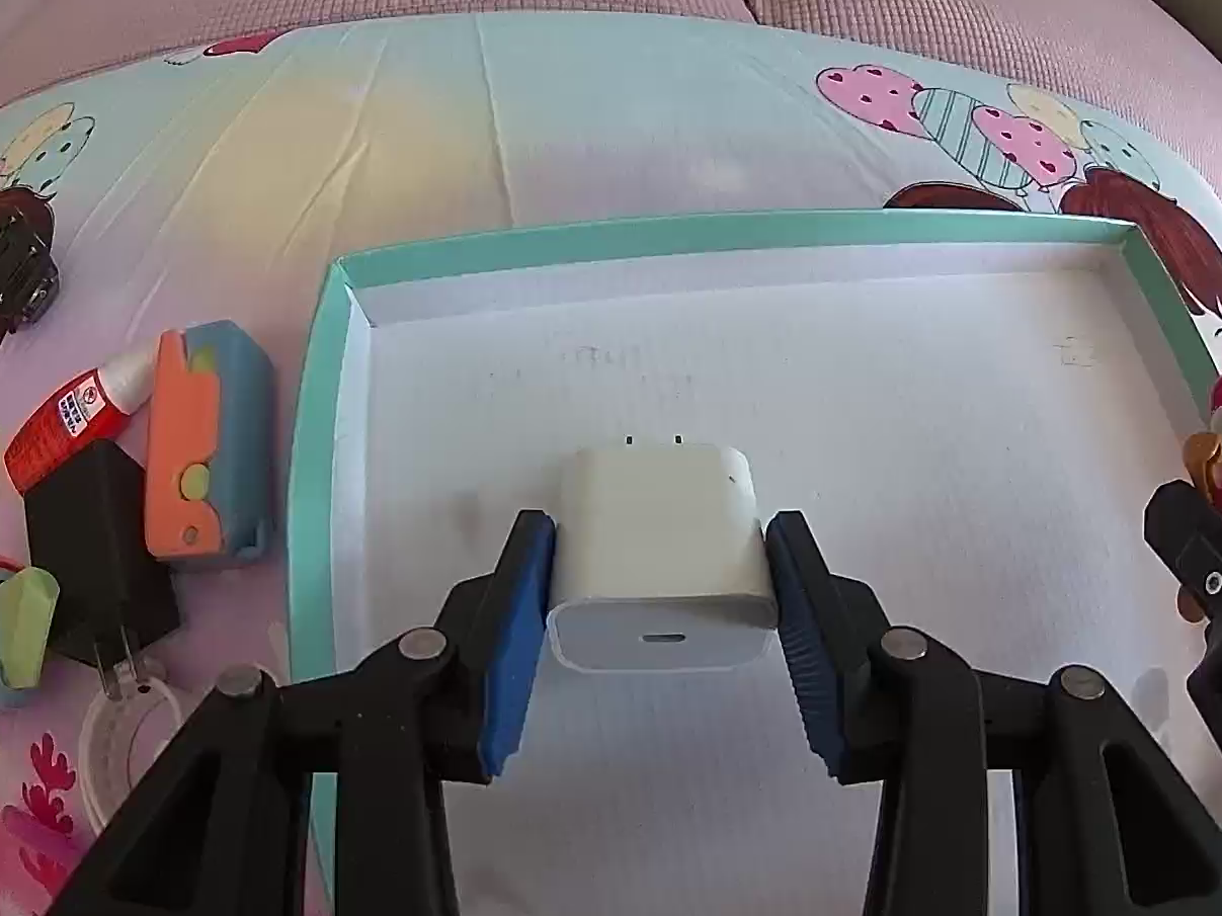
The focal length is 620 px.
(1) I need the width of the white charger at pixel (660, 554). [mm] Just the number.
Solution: 36
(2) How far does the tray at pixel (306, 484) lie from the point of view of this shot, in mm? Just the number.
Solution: 120
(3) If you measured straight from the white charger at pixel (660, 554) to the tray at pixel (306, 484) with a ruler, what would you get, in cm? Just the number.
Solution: 8.0
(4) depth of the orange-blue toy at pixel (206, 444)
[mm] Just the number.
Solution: 131
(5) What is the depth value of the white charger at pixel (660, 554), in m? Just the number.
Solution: 0.102
